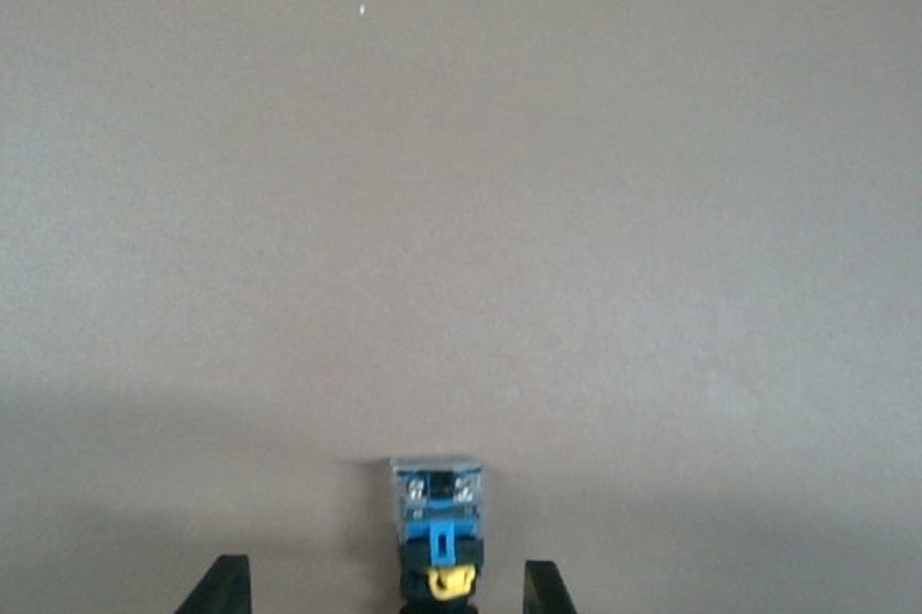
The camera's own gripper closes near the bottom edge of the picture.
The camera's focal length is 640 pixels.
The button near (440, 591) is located 52 mm from the end effector's fingertips.
